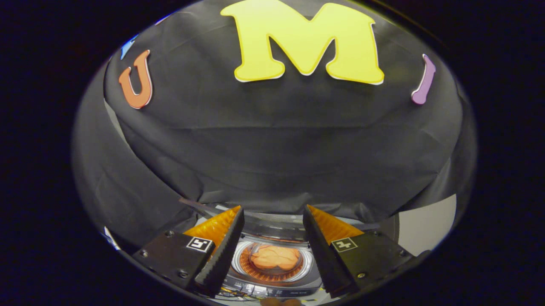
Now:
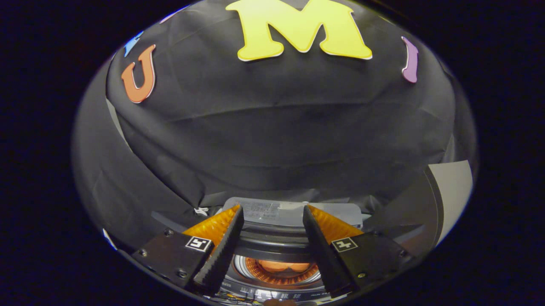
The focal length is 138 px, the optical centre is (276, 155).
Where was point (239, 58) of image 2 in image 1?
[236, 77]
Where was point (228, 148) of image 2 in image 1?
[227, 157]
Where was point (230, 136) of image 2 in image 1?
[229, 148]
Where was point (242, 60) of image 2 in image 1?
[239, 80]
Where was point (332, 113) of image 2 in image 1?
[329, 134]
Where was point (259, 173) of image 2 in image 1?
[256, 178]
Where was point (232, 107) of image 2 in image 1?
[231, 124]
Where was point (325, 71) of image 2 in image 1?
[328, 94]
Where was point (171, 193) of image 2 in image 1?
[172, 191]
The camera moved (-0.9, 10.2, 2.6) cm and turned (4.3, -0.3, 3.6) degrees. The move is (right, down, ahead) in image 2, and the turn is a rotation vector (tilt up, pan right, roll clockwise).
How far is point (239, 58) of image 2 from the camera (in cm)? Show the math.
Same point in image 1: (236, 77)
Lens distortion: too large to triangulate
Depth by eye ≈ 26.9 cm
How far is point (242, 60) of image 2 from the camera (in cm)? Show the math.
Same point in image 1: (239, 80)
Lens distortion: too large to triangulate
Depth by eye ≈ 27.9 cm
